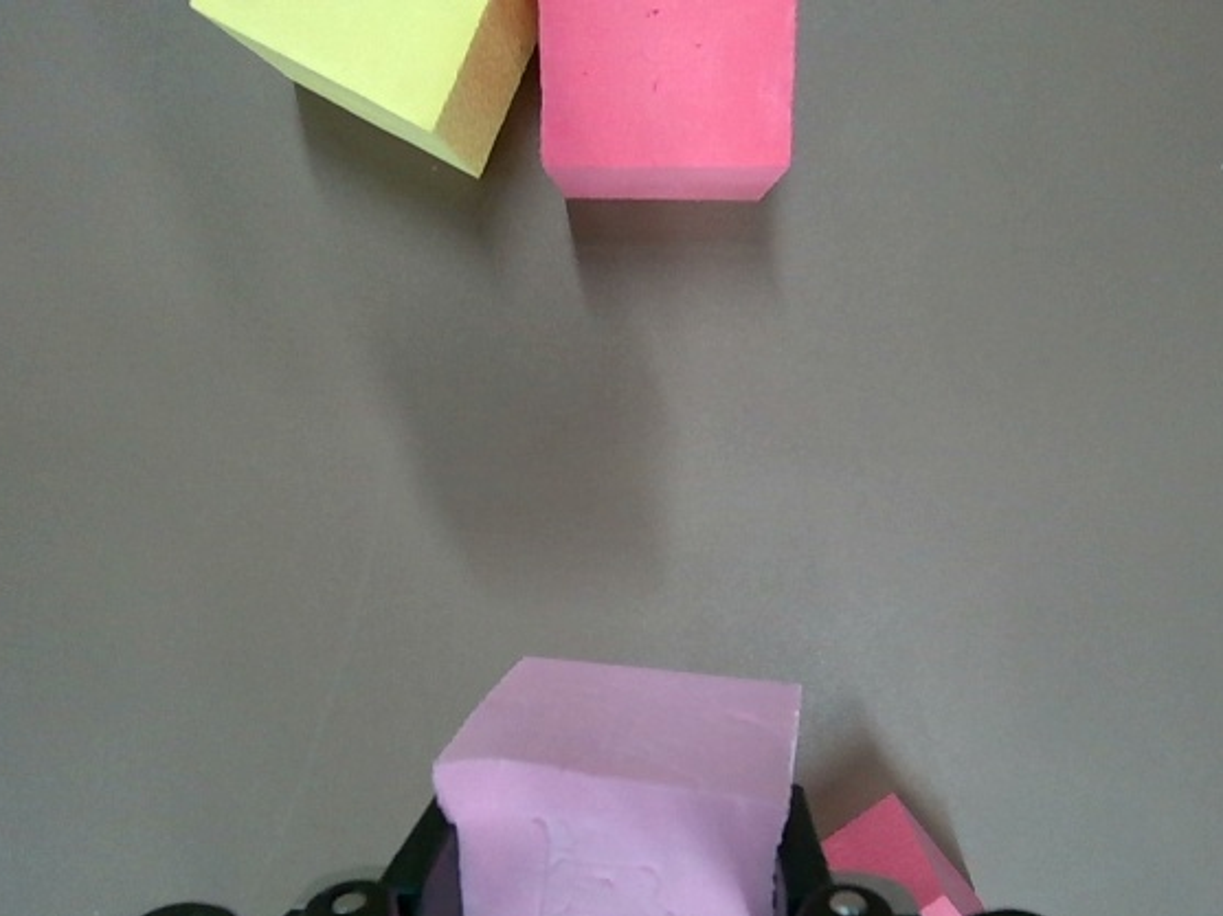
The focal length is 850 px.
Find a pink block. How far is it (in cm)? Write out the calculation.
Pixel: (664, 93)
Endpoints: (543, 99), (791, 99)
Span in pixels = 791 - 543 = 248 px
True span ~ 6.0 cm
Distance = focal length * true span / span in pixels = 850 * 6.0 / 248 = 20.6 cm
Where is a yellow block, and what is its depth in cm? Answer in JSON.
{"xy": [431, 71], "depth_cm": 20.1}
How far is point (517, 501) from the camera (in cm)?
28.9
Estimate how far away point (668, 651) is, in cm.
30.4
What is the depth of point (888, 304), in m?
0.28
